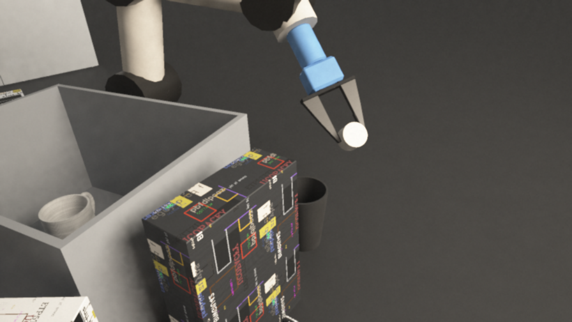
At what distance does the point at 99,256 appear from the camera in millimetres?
357

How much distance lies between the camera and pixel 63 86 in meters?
0.69

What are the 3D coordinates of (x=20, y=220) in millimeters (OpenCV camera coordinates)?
(-468, 105, 681)

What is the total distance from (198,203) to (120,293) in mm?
129

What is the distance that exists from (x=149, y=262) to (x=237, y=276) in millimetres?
104

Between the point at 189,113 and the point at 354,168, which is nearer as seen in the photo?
the point at 189,113

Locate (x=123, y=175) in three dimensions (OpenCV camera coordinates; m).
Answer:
(-0.309, 0.027, 0.737)

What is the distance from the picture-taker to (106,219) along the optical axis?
0.36m

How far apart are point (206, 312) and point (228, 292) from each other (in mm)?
30

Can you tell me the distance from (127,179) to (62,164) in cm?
12.7

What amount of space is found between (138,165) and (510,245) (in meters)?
0.64

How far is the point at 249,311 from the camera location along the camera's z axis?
0.43 m

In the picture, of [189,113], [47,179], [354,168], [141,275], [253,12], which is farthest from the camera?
[354,168]

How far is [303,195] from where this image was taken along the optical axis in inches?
24.95

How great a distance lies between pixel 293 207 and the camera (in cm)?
44.8

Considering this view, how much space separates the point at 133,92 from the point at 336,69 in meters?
0.38

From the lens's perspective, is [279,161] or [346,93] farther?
[346,93]

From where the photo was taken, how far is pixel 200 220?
0.34m

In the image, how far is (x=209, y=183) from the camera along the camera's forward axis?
15.43 inches

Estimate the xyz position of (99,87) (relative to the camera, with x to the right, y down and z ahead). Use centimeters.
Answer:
(-66.5, -26.4, 138.4)

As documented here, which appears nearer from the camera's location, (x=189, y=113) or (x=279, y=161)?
(x=279, y=161)

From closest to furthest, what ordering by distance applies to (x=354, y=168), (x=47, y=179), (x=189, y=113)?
(x=189, y=113)
(x=47, y=179)
(x=354, y=168)

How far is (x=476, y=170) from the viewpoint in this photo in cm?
80.6
